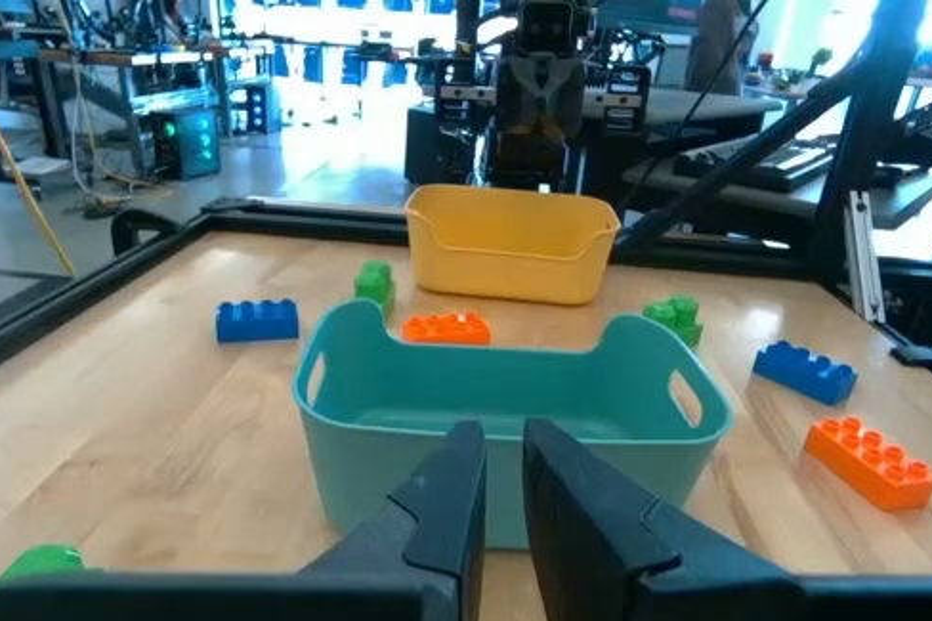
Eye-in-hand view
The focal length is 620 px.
* **the orange block at 894,480 breadth:** 3 cm
* **the blue block at 803,371 camera distance:** 46 cm
* **estimated depth of the orange block at 894,480:** 34 cm
* **the green block at 373,283 range from camera:** 55 cm
